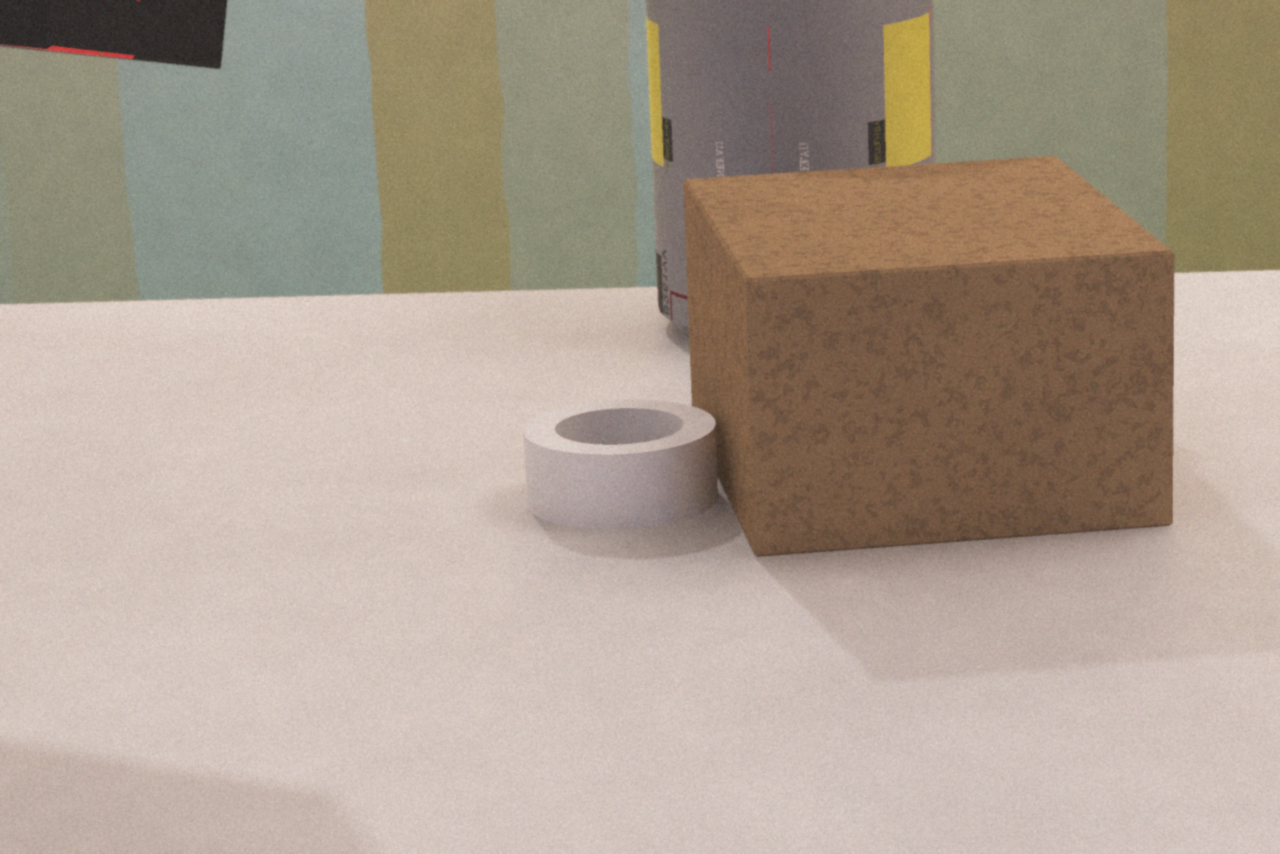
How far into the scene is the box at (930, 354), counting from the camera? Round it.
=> 73cm
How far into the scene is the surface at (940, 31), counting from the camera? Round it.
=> 390cm
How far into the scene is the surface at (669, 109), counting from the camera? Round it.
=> 91cm
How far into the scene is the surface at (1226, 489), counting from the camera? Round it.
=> 78cm
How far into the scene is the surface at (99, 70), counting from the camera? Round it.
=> 408cm
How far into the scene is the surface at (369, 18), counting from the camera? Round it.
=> 401cm
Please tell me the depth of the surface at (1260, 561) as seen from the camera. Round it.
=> 73cm
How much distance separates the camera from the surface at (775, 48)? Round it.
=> 89cm
